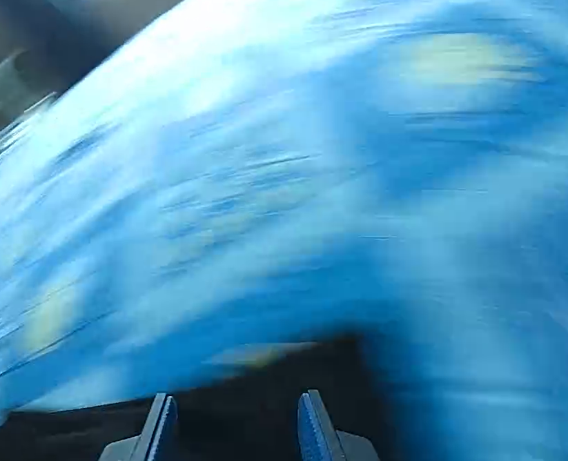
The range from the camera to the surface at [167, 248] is 360 millimetres.
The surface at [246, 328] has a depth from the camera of 257 millimetres.
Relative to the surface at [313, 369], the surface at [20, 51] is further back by 2252 millimetres.
